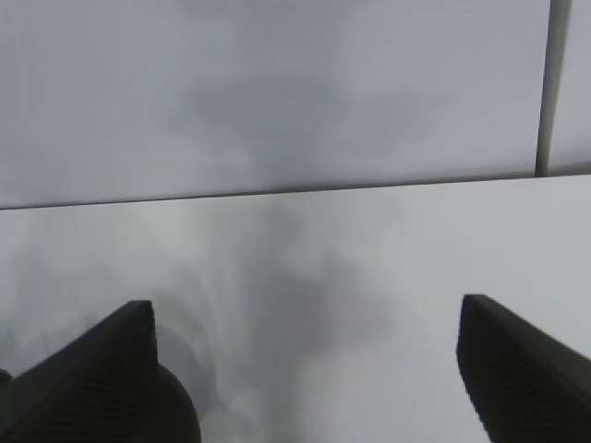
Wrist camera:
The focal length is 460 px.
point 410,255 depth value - 388 mm
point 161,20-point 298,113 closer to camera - point 161,20
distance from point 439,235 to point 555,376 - 318 mm
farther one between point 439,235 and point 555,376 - point 439,235
